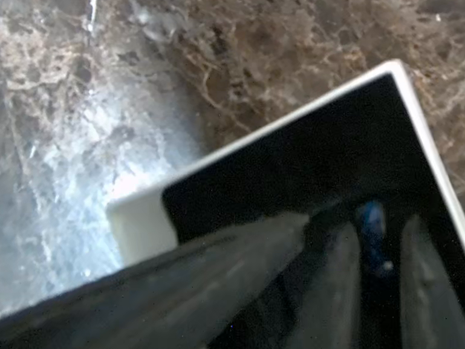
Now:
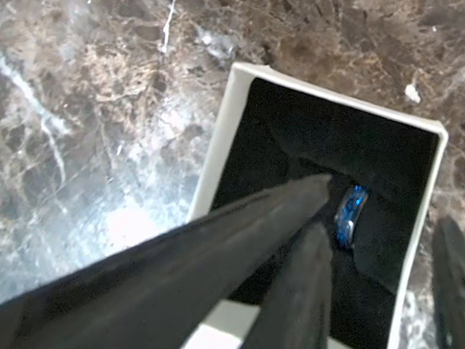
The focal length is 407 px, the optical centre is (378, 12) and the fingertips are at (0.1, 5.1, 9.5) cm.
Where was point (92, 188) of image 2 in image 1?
out of view
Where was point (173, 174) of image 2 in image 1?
[96, 187]
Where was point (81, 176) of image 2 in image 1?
out of view
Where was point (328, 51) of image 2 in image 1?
[297, 40]
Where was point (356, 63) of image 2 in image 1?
[332, 59]
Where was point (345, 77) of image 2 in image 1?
[317, 76]
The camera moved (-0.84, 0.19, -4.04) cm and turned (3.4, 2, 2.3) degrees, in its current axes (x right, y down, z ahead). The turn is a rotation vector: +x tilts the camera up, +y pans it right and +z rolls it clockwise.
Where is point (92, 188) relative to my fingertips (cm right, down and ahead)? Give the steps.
Same point in image 1: out of view, so can't triangulate
Estimated depth ≈ 16.1 cm
Right of the camera ≈ -11.3 cm
Down from the camera ≈ 6.5 cm
Offset = (right, down, depth) − fingertips = (-11.3, 6.5, 16.1) − (0.1, 5.1, 9.5) = (-11.4, 1.4, 6.6) cm
Between the fingers? no
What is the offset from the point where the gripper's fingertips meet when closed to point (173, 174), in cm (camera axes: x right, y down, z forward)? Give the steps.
Same point in image 1: (96, 187)
Lens distortion: small
With the camera's turn undone = (96, 187) rotated by (-3.4, -2, -2.3) degrees = (74, 234)
Disparity in x = 74 − 173 = -99 px
Pixels from centre = 74 − 378 = -304 px
Depth = (focal length × move right − pixels from centre × move ahead) / disparity = (407 × (-0.84) − (-304) × (-4.04)) / (-99) = (-341.88 − 1228.16) / (-99) = -1570.04 / (-99) = 15.9 cm
Right of the camera ≈ -8.0 cm
Down from the camera ≈ 5.9 cm
Offset = (right, down, depth) − fingertips = (-8.0, 5.9, 15.9) − (0.1, 5.1, 9.5) = (-8.1, 0.8, 6.4) cm
Between the fingers? no
